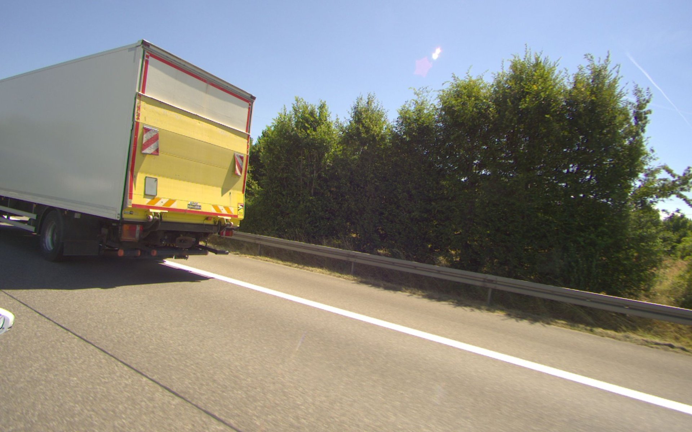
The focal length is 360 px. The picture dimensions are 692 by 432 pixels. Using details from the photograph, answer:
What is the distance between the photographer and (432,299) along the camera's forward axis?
29.2ft

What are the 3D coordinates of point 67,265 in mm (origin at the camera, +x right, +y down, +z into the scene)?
(-5276, 717, 6706)

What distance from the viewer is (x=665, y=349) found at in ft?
21.9

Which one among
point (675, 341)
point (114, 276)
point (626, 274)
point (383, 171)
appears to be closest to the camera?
point (114, 276)

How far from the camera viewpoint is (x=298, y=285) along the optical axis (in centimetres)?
829

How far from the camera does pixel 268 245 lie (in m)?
12.6

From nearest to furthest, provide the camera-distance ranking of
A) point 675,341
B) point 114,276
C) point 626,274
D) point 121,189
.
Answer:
point 121,189 → point 114,276 → point 675,341 → point 626,274

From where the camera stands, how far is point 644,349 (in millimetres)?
6621

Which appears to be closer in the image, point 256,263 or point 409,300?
point 409,300

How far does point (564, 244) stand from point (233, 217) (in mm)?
9047

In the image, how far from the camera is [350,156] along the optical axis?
1472cm

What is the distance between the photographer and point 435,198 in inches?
489

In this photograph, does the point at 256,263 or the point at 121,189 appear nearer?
the point at 121,189

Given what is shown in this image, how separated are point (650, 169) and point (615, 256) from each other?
237cm

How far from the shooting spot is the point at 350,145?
45.9 feet

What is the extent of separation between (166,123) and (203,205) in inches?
52.3

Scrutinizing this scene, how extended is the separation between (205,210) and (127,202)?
3.94 feet

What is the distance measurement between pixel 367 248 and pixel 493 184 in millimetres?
5067

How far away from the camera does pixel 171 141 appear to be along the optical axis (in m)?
5.31

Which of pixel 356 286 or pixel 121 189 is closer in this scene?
pixel 121 189

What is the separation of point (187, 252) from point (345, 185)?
8.95 meters

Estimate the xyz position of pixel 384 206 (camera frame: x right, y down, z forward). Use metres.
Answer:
(1.49, -0.76, 14.24)

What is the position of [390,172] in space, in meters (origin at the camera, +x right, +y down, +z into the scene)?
(1.58, -1.88, 13.18)
